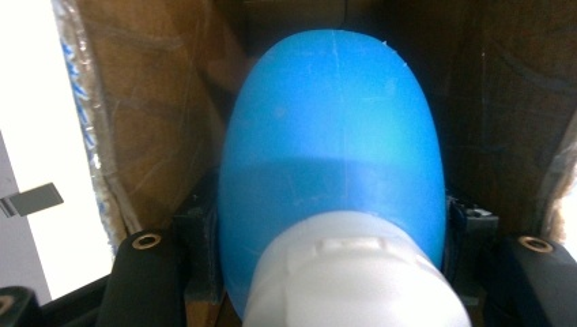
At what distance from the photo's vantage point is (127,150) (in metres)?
0.068

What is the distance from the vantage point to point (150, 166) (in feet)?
0.255

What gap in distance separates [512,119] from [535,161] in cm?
1.3

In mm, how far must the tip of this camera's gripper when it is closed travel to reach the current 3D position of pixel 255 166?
41

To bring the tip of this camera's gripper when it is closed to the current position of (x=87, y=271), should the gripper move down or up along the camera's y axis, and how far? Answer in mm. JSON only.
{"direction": "down", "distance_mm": 96}

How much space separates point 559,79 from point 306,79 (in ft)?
0.179

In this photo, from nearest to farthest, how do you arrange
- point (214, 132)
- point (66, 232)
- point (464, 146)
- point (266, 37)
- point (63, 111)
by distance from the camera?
point (464, 146)
point (214, 132)
point (266, 37)
point (63, 111)
point (66, 232)

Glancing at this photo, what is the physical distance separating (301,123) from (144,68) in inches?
1.67

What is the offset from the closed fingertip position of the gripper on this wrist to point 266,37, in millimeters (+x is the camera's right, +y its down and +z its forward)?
(-26, -94, 93)

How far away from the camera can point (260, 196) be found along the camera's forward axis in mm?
75

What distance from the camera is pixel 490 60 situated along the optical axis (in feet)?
0.274

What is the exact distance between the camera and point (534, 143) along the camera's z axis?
0.068 metres

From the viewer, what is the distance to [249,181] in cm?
7.7

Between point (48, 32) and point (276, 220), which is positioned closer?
point (276, 220)

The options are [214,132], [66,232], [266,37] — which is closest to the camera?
[214,132]

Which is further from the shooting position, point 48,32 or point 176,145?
point 48,32

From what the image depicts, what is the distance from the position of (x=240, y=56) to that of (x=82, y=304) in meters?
0.145

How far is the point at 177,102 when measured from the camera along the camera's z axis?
0.093 m

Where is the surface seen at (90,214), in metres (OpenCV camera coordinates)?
(-0.173, 0.045, 0.257)

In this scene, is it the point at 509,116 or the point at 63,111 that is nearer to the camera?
the point at 509,116

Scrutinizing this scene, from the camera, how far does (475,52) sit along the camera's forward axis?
9.1 centimetres

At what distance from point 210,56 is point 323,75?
6.5 cm

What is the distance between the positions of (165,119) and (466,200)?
8.9 centimetres

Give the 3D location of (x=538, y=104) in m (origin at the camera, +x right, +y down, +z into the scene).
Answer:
(0.057, -0.013, 0.067)

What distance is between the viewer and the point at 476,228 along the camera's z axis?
7.5cm

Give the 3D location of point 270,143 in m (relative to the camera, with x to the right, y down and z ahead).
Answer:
(-0.004, -0.005, 0.076)

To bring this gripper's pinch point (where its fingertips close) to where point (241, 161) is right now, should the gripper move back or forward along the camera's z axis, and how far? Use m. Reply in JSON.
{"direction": "back", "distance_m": 0.033}
